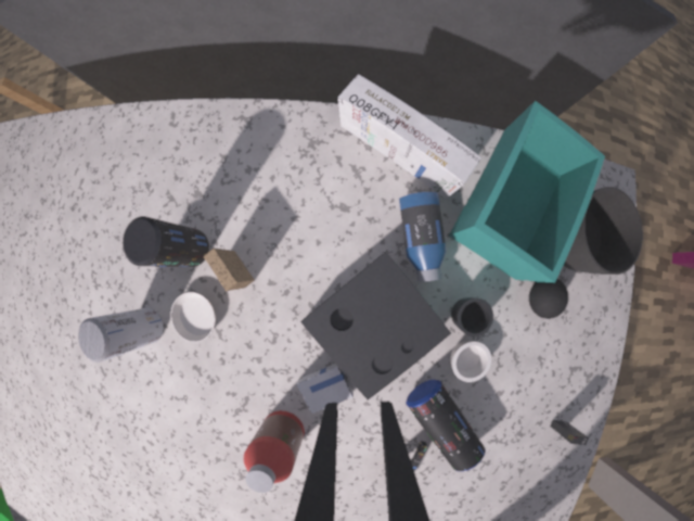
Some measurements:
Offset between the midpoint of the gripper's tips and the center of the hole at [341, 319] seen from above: 0.020 m
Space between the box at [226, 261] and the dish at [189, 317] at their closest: 0.048 m
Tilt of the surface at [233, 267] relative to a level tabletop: 89°
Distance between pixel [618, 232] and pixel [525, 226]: 0.151 m
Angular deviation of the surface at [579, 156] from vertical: 0°
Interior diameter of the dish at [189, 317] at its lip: 0.065 m
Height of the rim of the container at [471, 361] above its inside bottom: 0.024 m
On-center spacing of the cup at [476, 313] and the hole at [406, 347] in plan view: 0.092 m
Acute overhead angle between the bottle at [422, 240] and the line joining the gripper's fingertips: 85°
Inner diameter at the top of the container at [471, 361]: 0.044 m
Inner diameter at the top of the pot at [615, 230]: 0.106 m
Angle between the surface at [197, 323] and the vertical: 90°
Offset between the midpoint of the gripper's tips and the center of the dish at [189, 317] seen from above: 0.220 m
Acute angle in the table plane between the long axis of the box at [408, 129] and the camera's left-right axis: 36°
